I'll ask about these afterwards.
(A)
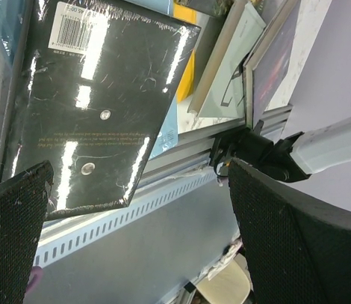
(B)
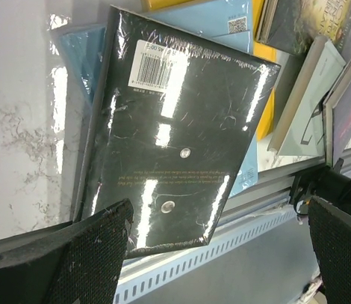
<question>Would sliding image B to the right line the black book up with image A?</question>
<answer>No</answer>
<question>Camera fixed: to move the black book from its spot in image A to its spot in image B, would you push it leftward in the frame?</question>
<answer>No</answer>
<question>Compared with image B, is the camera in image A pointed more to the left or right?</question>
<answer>Right</answer>
